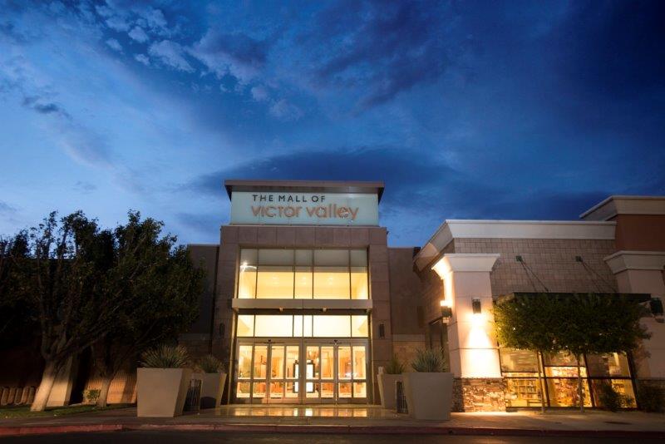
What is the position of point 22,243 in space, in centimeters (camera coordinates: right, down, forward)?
(-1151, 79, 1730)

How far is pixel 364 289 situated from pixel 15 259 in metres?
14.2

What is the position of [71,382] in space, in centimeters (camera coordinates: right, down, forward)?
(-1124, 692, 2002)

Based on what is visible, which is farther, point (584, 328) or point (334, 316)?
point (334, 316)

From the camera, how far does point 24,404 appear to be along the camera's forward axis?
1870cm

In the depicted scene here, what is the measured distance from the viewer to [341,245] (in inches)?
883

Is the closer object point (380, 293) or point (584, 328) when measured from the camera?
point (584, 328)

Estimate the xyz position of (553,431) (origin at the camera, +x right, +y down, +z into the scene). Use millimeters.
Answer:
(5312, 5032, 11203)

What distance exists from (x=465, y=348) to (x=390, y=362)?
329 centimetres

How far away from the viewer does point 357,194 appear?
2333 centimetres

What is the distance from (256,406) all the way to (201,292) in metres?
5.19

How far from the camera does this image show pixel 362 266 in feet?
74.5

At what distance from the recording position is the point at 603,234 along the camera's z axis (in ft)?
60.4

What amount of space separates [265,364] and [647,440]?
14.5 meters

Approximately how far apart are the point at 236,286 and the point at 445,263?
975 centimetres

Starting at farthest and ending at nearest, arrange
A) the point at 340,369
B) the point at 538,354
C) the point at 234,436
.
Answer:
the point at 340,369, the point at 538,354, the point at 234,436

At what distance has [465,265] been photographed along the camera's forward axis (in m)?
17.2

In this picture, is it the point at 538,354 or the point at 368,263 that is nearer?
the point at 538,354

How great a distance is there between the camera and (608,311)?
49.6 ft

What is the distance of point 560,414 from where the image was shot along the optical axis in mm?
15055

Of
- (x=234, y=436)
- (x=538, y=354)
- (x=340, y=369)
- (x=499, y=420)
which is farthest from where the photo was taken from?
(x=340, y=369)

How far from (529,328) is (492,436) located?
512 cm

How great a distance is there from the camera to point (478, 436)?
35.0 ft
